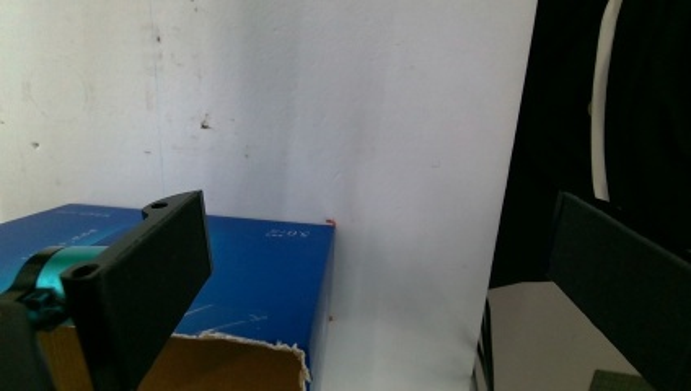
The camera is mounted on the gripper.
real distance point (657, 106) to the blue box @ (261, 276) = 36.9cm
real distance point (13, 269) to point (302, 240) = 17.3cm
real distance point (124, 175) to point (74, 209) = 4.9cm
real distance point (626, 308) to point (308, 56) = 26.4cm
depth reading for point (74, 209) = 30.3cm
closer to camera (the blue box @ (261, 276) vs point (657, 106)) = the blue box @ (261, 276)
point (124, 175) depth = 31.2cm
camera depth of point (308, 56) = 28.2cm
